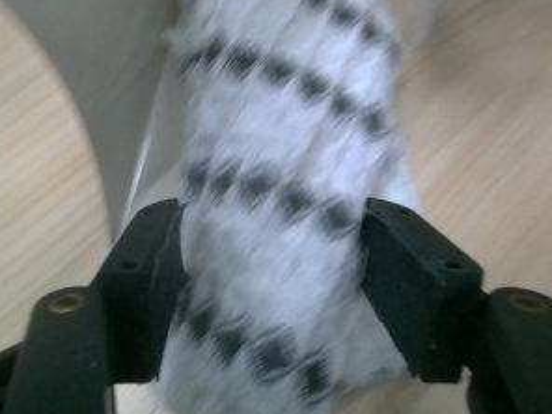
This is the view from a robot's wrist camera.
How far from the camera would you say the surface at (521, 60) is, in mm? Approx. 162 mm.
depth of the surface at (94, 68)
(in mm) Approx. 110 mm.
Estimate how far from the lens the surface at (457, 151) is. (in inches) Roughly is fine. Approx. 6 in.
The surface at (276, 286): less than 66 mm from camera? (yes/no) No.
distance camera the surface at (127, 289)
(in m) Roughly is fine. Approx. 0.07 m.
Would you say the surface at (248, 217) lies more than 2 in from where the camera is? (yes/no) Yes.
